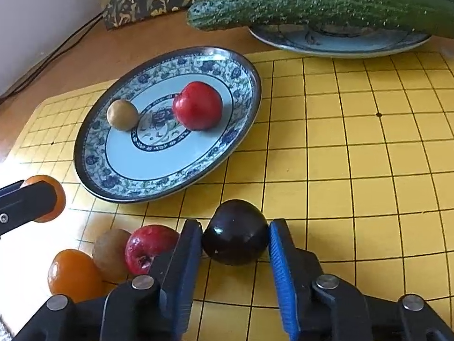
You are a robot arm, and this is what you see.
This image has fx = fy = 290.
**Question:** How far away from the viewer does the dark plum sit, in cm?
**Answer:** 11.3

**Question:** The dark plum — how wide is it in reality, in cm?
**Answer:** 2.7

